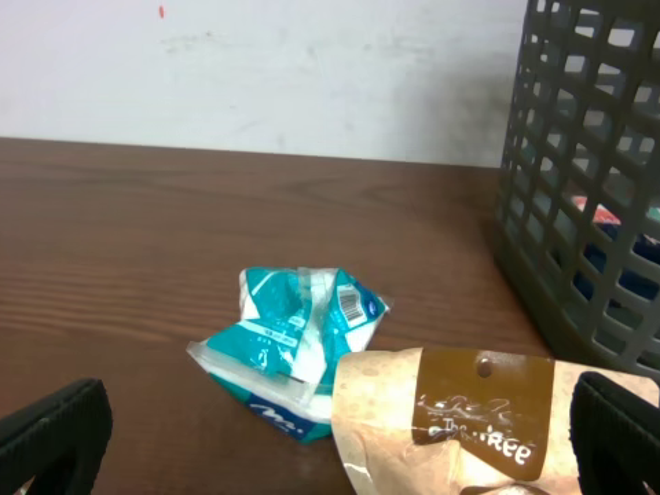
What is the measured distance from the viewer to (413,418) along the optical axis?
0.757 feet

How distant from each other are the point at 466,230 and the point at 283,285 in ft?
0.808

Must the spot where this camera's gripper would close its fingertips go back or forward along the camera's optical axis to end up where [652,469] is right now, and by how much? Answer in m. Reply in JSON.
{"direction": "back", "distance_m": 0.038}

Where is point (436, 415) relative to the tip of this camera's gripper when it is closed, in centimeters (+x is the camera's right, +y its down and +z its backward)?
(5.8, 5.3, -13.4)

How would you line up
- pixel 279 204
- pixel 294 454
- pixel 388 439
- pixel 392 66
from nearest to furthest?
pixel 388 439 → pixel 294 454 → pixel 279 204 → pixel 392 66

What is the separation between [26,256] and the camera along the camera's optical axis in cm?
39.1

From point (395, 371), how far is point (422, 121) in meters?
0.425

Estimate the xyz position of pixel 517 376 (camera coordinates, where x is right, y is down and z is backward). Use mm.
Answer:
(96, 66, -230)

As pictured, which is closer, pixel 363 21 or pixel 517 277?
pixel 517 277

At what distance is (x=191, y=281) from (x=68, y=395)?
0.997ft

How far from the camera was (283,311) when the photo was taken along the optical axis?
28.8 centimetres

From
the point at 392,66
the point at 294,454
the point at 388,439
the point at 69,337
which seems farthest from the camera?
the point at 392,66

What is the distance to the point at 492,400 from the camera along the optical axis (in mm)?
229

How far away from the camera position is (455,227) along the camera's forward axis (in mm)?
475

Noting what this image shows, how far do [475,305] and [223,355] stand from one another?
22.1 centimetres

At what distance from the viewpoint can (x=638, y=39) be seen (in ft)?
0.786

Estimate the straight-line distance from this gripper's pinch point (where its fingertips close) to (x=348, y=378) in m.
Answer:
0.145

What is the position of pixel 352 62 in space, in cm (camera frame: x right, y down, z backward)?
(2.8, -22.6, -54.6)

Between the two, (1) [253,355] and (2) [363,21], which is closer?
(1) [253,355]

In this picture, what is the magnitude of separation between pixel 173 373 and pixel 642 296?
11.26 inches

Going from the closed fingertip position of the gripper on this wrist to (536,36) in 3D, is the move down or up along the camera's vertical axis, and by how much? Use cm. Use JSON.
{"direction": "up", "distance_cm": 18.5}

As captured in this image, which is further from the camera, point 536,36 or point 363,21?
point 363,21

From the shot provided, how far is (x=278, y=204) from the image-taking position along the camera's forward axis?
0.495m

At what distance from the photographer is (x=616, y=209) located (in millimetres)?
239

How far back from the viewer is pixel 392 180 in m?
0.562

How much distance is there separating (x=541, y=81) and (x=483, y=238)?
181 mm

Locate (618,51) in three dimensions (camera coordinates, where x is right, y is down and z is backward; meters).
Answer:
(0.149, -0.101, -0.232)
